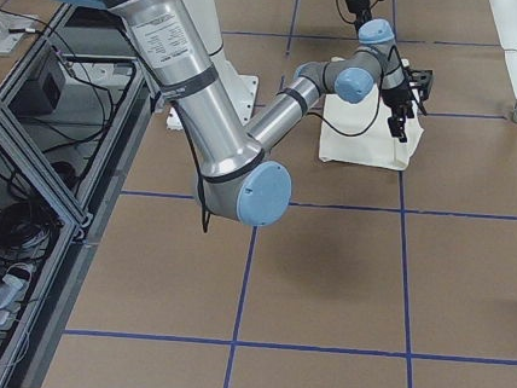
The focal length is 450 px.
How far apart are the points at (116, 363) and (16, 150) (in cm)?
112.0
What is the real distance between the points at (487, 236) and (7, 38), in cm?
187.1
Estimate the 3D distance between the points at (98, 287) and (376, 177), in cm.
79.7
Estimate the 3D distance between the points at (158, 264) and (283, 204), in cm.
50.5
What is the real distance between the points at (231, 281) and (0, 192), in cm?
173.4
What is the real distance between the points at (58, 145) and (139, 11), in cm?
210.0
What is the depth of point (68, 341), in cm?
102.4
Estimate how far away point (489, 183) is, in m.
1.302
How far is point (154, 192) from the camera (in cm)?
126.8
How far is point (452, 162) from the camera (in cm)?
134.2
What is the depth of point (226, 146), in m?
0.727
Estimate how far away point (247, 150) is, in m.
0.745
